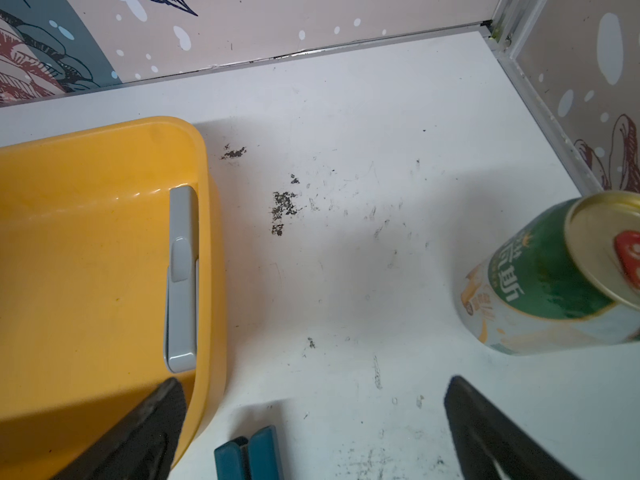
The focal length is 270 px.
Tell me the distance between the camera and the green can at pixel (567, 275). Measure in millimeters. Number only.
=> 119
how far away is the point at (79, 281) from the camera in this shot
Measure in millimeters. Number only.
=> 244
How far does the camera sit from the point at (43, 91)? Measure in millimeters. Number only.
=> 389
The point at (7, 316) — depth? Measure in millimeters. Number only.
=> 233
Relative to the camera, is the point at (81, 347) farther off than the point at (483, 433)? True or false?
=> true
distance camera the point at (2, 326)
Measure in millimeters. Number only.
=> 230
